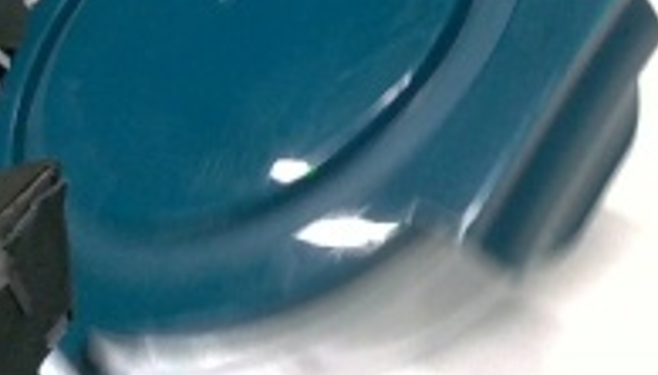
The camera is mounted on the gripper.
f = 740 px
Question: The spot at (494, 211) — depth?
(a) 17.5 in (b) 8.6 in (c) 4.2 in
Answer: (c)

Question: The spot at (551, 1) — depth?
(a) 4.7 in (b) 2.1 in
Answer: (a)

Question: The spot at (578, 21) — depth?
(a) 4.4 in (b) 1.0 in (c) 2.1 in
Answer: (a)

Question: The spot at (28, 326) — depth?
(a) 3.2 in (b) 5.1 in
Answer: (a)

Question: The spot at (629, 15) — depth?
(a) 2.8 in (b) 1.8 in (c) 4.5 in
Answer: (c)

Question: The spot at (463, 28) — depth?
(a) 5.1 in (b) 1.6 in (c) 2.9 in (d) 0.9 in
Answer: (a)

